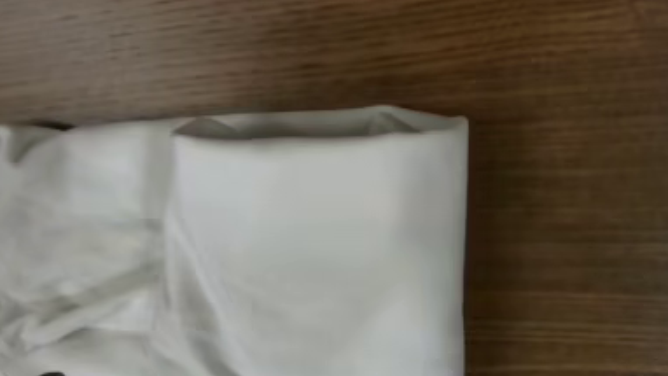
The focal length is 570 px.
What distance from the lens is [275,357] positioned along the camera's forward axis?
208 mm

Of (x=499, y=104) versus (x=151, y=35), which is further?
(x=151, y=35)

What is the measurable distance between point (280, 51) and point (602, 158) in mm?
120

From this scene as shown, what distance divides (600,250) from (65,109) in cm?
21.4

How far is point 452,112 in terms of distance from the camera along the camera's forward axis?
7.87 inches

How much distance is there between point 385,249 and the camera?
18.9 centimetres

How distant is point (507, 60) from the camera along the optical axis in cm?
19.2

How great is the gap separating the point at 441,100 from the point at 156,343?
5.67 inches

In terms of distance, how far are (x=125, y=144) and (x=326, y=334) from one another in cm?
10.9

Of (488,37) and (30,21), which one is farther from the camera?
(30,21)

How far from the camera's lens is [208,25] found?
0.692ft

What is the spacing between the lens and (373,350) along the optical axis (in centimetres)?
19.7

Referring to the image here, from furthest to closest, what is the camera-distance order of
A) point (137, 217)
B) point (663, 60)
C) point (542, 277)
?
point (137, 217) > point (542, 277) > point (663, 60)

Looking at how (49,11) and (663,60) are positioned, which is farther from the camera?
(49,11)

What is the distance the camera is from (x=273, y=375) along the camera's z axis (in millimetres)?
210

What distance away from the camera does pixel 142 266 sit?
0.234 m

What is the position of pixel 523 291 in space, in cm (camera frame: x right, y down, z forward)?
(7.2, 3.9, 21.1)

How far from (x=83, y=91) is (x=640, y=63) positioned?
20.6cm

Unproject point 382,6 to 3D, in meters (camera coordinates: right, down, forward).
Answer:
(0.017, -0.063, 0.196)

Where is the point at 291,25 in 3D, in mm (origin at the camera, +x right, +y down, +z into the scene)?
(-15, -58, 204)

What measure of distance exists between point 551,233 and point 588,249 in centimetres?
1.4

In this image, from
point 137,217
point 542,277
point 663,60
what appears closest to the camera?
point 663,60

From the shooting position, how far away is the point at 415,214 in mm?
185
